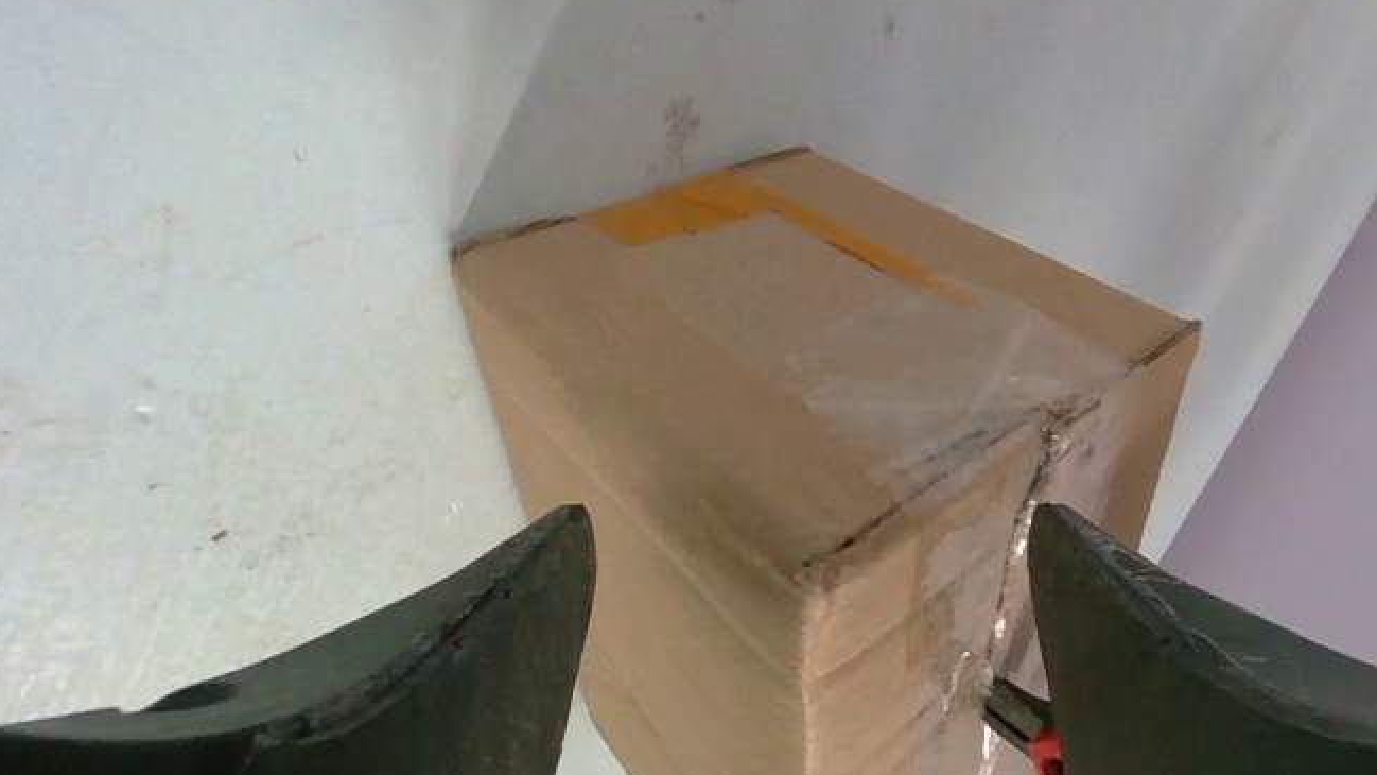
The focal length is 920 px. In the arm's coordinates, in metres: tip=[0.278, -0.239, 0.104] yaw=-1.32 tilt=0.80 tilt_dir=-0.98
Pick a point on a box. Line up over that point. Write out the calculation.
Box: at (803, 372)
Spot straight below the gripper: (810, 524)
Error right in the image ≈ 0.015 m
Error up in the image ≈ 0.015 m
Image right, in the arm's axes = (cos(yaw), sin(yaw)) = (cos(-1.32), sin(-1.32)) = (0.248, -0.969)
Image up, in the arm's axes = (-sin(yaw), cos(yaw)) = (0.969, 0.248)
Move = error right × image right + error up × image up = 0.015 × (0.248, -0.969) + 0.015 × (0.969, 0.248) = (0.018, -0.011) m
Goal = tip + move = (0.278, -0.239) + (0.018, -0.011) = (0.296, -0.250) m
Length of the move = √(0.018² + (-0.011)²) = 0.021 m
Lined up already (within 0.02 m)? 0.021 ≥ 0.02, so no
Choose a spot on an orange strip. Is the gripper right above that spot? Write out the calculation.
Orange strip: at (716, 200)
Spot straight below the gripper: (810, 524)
Error right in the image ≈ 0.047 m (measured parallel to the ground, though from here the point appears left of the landing spot)
Error up in the image ≈ 0.017 m
Image right, in the arm's axes = (cos(yaw), sin(yaw)) = (cos(-1.32), sin(-1.32)) = (0.248, -0.969)
Image up, in the arm's axes = (-sin(yaw), cos(yaw)) = (0.969, 0.248)
Move = error right × image right + error up × image up = 0.047 × (0.248, -0.969) + 0.017 × (0.969, 0.248) = (0.028, -0.041) m
Goal = tip + move = (0.278, -0.239) + (0.028, -0.041) = (0.306, -0.280) m
Length of the move = √(0.028² + (-0.041)²) = 0.050 m
Lined up (within 0.02 m)? 0.050 ≥ 0.02, so no
